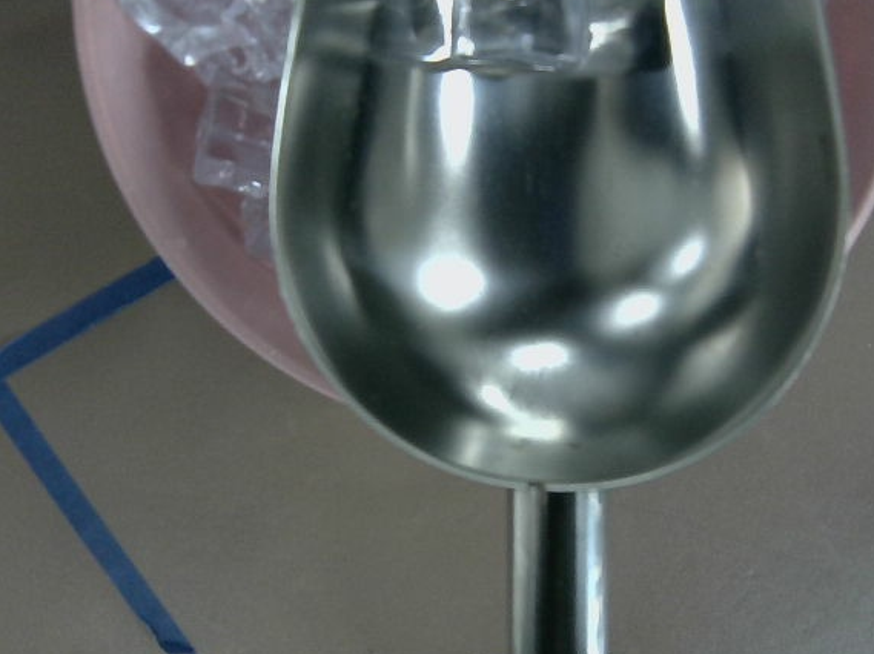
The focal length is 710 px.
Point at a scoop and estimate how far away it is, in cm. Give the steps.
Location: (559, 251)
Edge pixels: (294, 319), (824, 319)
Span in pixels = 824 − 294 = 530 px
True span ≈ 10.0 cm
Distance = focal length × true span ÷ span in pixels = 710 × 10.0 ÷ 530 = 13.4 cm
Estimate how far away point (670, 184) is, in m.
0.15
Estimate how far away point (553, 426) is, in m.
0.13
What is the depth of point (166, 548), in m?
0.26
